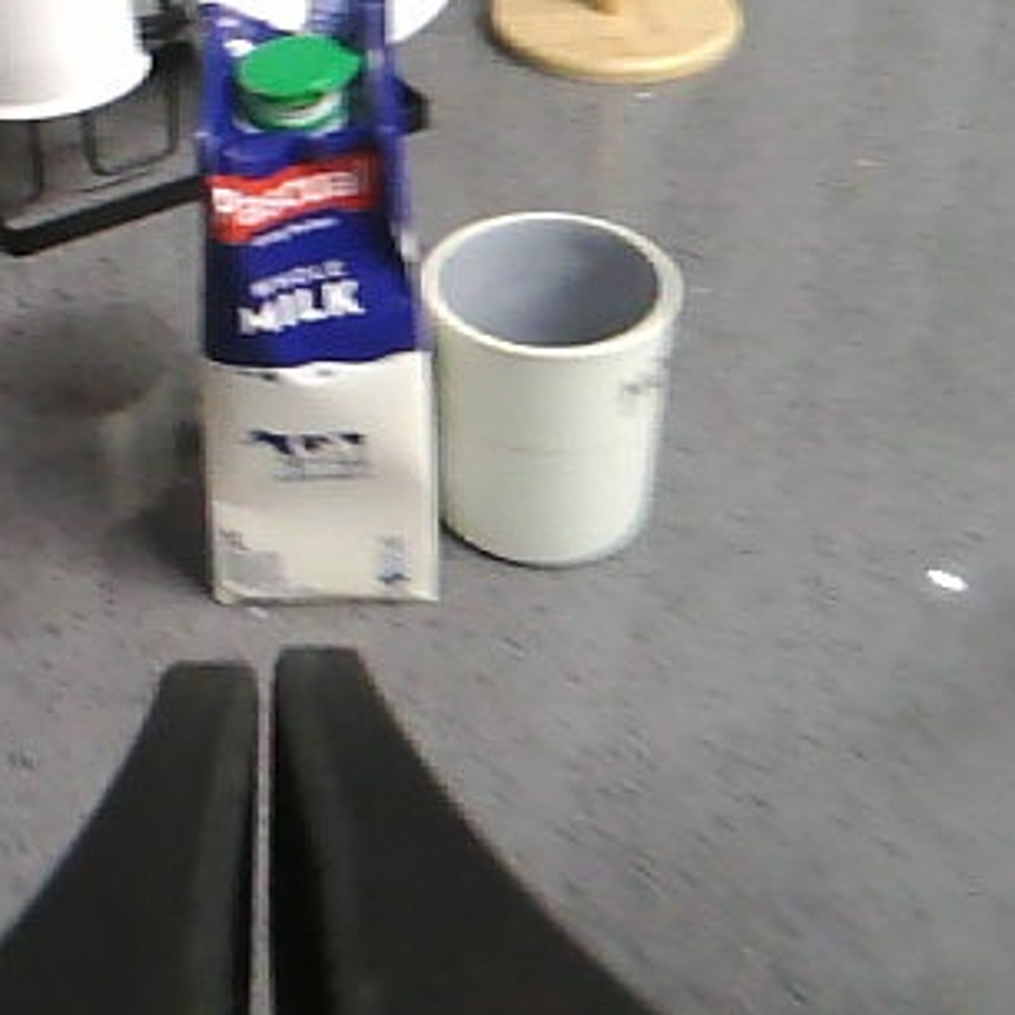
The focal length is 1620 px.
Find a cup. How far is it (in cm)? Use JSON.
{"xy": [552, 306], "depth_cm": 58.2}
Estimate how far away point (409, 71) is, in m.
0.864
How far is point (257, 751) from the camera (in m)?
0.103
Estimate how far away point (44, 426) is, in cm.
64.0
